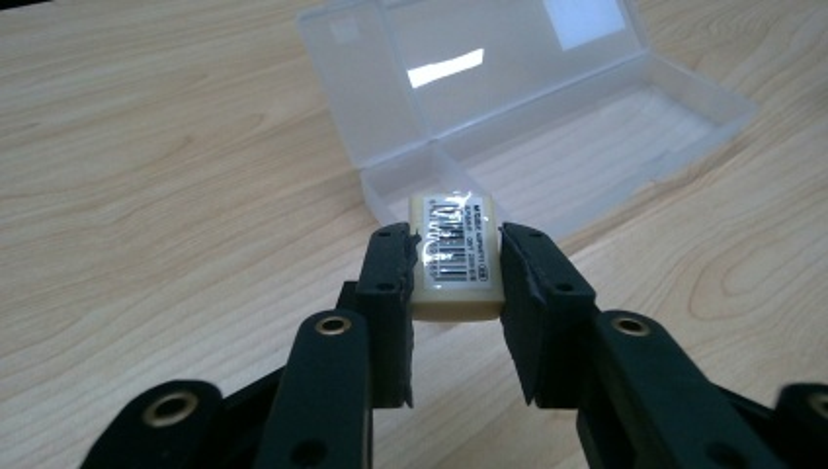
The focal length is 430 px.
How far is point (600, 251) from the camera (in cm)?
19.5
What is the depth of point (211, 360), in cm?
16.2
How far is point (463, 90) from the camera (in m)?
0.221
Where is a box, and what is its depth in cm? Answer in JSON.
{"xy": [512, 100], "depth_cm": 23.5}
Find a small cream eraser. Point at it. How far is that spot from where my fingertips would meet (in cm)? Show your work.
Where the fingertips would meet: at (450, 262), depth ~ 11.4 cm
Small cream eraser: at (457, 280), depth ~ 9.5 cm
Ahead = object depth - fingertip depth = 9.5 - 11.4 = -1.9 cm
Right of the fingertips ~ 0.0 cm
Down from the fingertips ~ 0.3 cm
Straight-line distance = sqrt(ahead**2 + right**2 + down**2) = sqrt((-1.9)**2 + 0.0**2 + 0.3**2) = 1.9 cm
